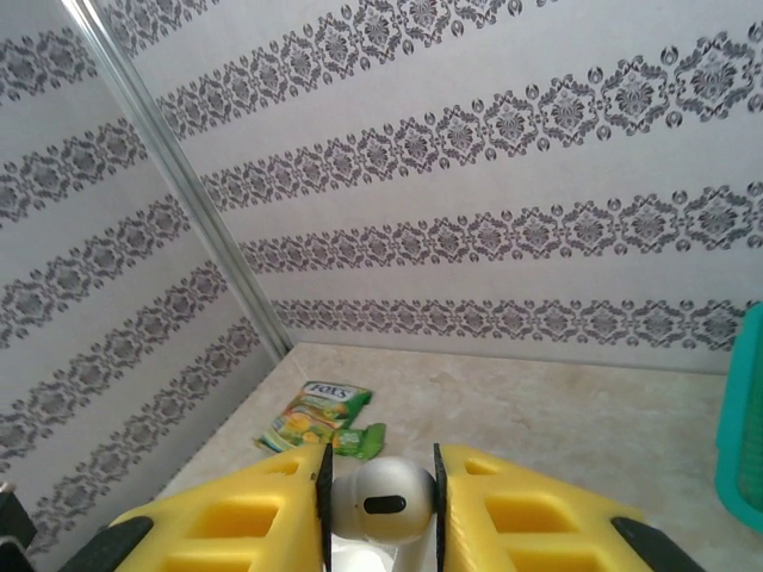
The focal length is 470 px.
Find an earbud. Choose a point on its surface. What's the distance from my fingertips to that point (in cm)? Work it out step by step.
Where the fingertips would meet: pixel (384, 468), depth ≈ 9.3 cm
Earbud: pixel (383, 503), depth ≈ 8.4 cm
Forward = object depth − fingertip depth = 8.4 − 9.3 = -0.9 cm
Right of the fingertips ≈ 0.0 cm
Down from the fingertips ≈ 0.3 cm
Distance = √(forward² + right² + down²) = √((-0.9)² + 0.0² + 0.3²) = 0.9 cm
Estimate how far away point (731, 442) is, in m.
0.368
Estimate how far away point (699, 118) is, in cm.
41.6
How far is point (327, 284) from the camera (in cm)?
82.1
